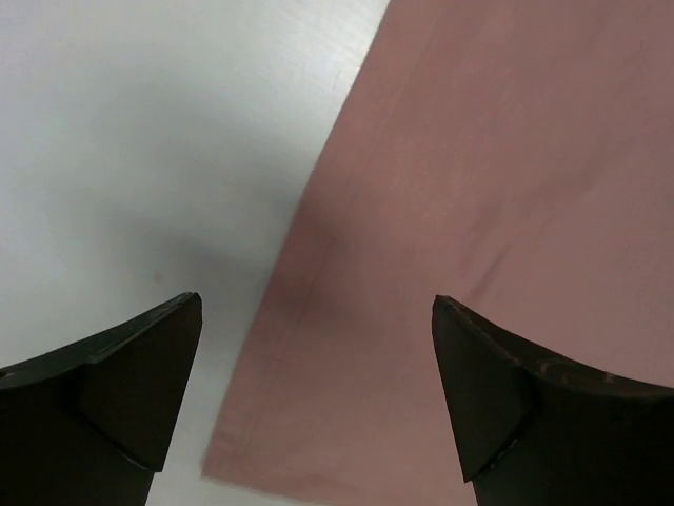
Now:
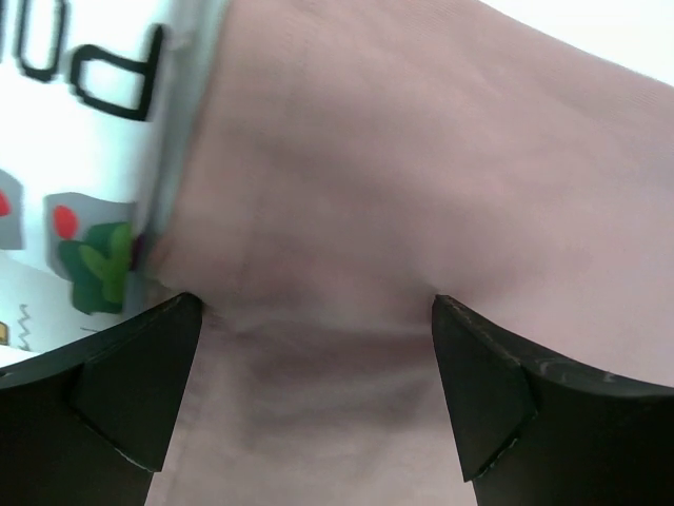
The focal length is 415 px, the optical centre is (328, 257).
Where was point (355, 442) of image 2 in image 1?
out of view
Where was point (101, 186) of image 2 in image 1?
out of view
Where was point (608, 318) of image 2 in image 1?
out of view
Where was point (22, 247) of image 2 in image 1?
out of view
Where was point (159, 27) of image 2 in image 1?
out of view
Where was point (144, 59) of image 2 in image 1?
out of view
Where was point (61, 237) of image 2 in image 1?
out of view
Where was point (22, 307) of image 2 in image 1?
out of view
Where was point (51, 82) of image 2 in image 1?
out of view
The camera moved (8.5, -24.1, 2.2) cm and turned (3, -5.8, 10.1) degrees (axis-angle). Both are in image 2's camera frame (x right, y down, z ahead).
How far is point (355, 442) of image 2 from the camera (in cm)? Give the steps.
In image 1: out of view, so can't triangulate
Depth by eye: about 16.9 cm
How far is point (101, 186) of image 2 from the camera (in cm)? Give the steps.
In image 1: out of view, so can't triangulate
Depth by eye: about 10.7 cm
